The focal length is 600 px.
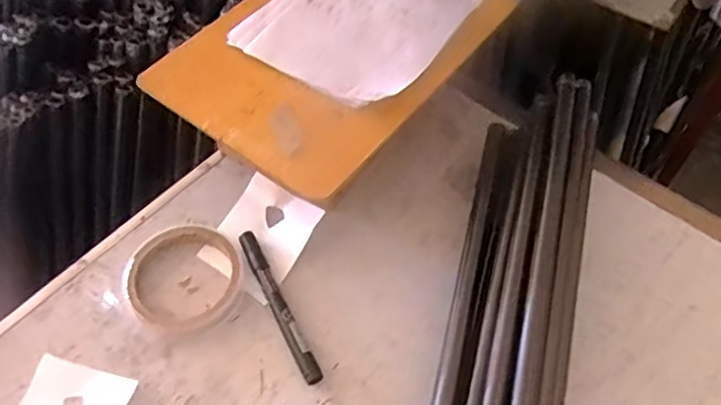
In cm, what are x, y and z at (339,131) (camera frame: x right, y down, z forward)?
(-1.6, -5.2, 44.6)

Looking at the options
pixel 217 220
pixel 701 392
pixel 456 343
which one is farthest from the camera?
pixel 217 220

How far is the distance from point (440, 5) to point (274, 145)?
0.663ft

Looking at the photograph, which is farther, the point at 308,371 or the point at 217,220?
the point at 217,220

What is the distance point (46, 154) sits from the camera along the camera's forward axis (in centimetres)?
75.1

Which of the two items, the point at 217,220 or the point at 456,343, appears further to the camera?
the point at 217,220

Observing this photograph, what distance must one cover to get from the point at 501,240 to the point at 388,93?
0.464 feet

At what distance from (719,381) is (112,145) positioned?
2.323 feet

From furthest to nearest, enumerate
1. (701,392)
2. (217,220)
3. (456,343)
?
(217,220), (701,392), (456,343)

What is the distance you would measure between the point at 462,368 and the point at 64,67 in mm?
635

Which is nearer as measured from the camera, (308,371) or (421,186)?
(308,371)

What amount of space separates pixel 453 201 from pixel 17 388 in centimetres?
38.3

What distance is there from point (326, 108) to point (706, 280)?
351 mm

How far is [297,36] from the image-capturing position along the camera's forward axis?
504 mm

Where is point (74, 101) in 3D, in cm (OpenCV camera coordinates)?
(-33.9, -11.9, 71.5)

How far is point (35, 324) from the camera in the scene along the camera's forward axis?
0.476 meters

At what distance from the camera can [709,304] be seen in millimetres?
500

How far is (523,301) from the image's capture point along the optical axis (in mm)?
416

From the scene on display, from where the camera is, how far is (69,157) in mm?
773

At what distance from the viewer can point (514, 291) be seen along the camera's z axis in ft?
1.393

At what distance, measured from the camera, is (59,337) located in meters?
0.468

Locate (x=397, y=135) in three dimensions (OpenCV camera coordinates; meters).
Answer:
(0.037, -0.065, 0.591)

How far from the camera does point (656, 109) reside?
3.363ft
